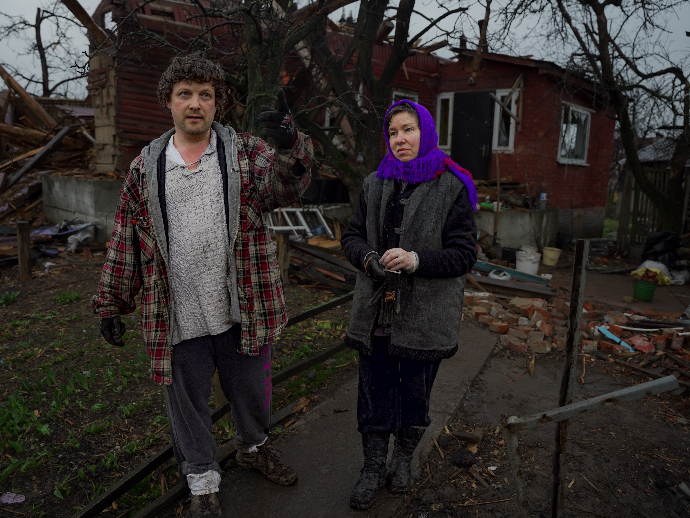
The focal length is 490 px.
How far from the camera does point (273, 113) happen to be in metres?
2.09

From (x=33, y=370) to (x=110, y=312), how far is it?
9.08 feet

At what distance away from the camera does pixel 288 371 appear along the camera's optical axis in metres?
3.41

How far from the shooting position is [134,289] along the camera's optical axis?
2.31 m

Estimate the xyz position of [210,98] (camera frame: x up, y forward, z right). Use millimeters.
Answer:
(729, 2205, -614)

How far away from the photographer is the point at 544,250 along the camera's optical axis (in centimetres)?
1078

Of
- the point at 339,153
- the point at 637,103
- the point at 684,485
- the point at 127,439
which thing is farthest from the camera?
the point at 637,103

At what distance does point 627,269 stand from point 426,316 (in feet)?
32.3

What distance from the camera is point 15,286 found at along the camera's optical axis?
6771 mm

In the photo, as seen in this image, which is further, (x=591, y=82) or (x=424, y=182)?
(x=591, y=82)

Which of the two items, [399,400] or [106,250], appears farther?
[106,250]

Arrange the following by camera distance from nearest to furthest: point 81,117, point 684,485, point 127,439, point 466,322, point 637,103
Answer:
1. point 684,485
2. point 127,439
3. point 466,322
4. point 637,103
5. point 81,117

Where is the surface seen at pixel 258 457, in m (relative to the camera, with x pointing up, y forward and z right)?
(-1.06, 2.59, -0.46)

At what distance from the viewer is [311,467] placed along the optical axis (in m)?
2.75

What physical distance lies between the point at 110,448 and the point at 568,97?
540 inches

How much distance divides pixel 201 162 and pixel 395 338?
47.3 inches

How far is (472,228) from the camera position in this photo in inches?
90.5

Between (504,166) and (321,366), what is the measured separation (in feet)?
33.7

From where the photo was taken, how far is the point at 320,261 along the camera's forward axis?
7468 mm

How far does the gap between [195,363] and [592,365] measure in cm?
408

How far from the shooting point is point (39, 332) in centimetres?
522

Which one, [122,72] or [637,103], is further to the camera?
[637,103]

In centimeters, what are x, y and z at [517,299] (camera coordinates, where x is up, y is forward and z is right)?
(-51, 634, 221)
